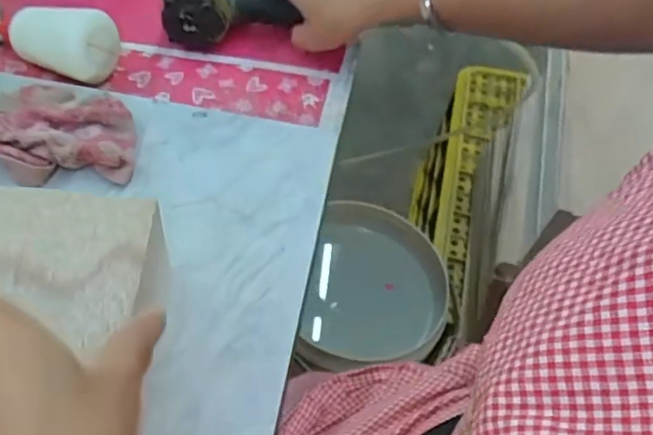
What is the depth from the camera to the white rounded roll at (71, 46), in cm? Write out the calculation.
Edges: (10, 20), (120, 57)
Real span across the view ≈ 11.0 cm
Span in the image = sqrt((120 - 10)^2 + (57 - 20)^2) = 116 px
Focal length ≈ 580 px
Distance from the camera = focal length * real span / span in the image = 580 * 11.0 / 116 = 55.0 cm
